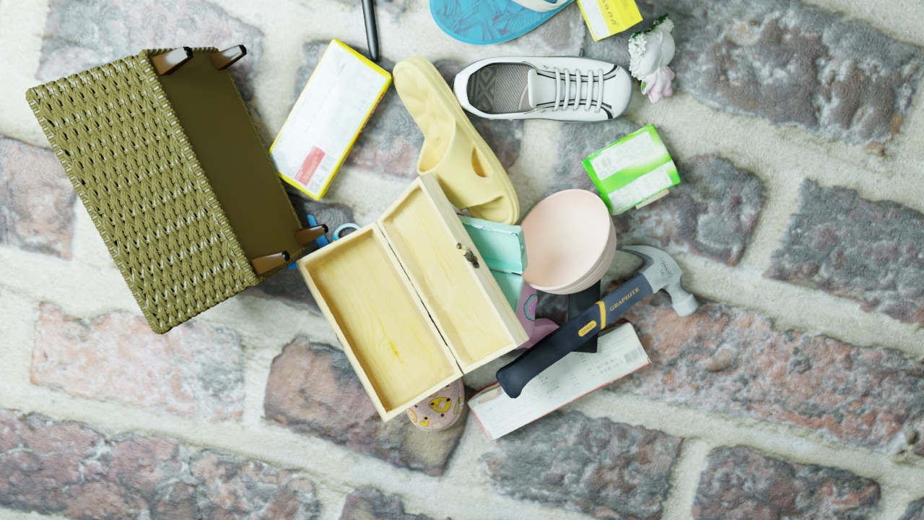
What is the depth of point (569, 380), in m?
0.98
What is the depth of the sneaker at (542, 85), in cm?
87.5
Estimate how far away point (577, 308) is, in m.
0.96
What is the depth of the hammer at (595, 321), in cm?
93.6
